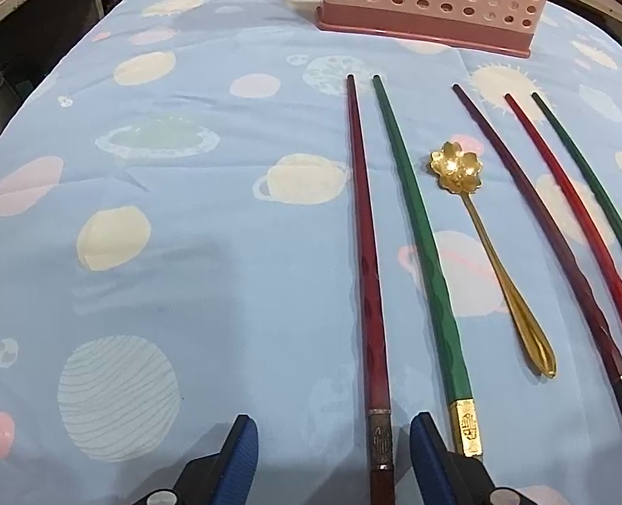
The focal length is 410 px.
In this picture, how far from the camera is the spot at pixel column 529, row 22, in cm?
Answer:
26.8
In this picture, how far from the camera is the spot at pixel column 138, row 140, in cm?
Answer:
20.1
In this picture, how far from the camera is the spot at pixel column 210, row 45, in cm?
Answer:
26.8
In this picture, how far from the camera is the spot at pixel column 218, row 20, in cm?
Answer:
29.8
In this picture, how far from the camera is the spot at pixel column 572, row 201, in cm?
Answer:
18.6
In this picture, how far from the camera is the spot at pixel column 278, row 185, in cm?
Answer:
18.1
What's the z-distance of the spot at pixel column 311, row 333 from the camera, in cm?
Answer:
14.0
